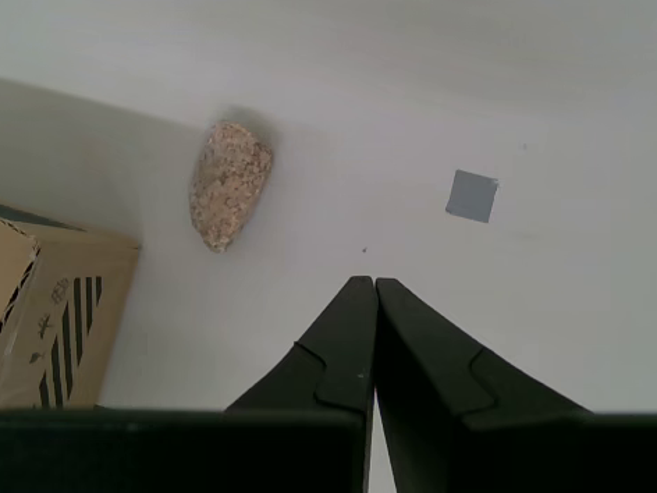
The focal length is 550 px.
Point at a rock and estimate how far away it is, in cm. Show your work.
Pixel: (234, 167)
Endpoints: (202, 237), (250, 132)
Apparent size = sqrt((250 - 202)**2 + (237 - 132)**2) = 115 px
Real size ~ 6.4 cm
Depth = focal length * real size / apparent size = 550 * 6.4 / 115 = 30.6 cm
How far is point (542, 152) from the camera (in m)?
0.309
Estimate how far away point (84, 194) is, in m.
0.319
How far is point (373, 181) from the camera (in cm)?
31.2
